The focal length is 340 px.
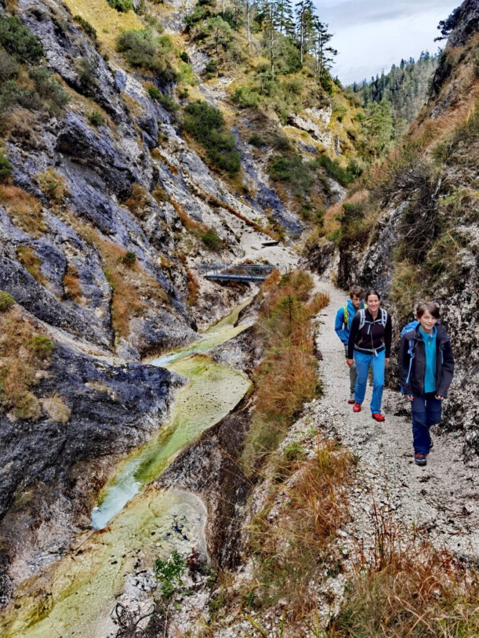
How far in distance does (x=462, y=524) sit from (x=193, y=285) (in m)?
23.4

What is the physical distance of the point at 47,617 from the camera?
561 cm

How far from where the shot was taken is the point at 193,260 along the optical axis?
28.8m

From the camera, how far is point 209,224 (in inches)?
1310

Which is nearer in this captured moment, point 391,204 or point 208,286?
point 391,204

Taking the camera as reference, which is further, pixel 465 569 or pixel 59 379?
pixel 59 379

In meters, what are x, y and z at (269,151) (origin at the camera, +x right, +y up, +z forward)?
(4.15, 23.57, 47.91)

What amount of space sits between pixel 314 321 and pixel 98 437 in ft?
27.0

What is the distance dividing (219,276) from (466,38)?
19434 mm

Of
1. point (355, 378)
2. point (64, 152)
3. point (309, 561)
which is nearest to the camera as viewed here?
point (309, 561)

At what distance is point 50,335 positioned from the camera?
11.0 meters

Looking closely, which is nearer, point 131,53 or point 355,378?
point 355,378

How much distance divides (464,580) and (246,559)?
2769mm

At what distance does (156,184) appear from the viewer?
30344mm

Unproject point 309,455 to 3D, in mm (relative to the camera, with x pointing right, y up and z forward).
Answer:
(1166, -2264, 5676)

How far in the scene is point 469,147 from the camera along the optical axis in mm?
7766

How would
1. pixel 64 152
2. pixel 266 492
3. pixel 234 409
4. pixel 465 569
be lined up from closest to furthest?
pixel 465 569 < pixel 266 492 < pixel 234 409 < pixel 64 152

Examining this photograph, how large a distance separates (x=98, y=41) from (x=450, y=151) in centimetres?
3644

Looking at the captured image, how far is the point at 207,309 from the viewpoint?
2483 centimetres

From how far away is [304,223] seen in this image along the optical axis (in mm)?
42688

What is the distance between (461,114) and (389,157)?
4.39 metres

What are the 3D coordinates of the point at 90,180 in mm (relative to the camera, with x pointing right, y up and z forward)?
(-9659, 8974, 22094)

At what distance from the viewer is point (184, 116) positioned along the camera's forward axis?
44.7 m
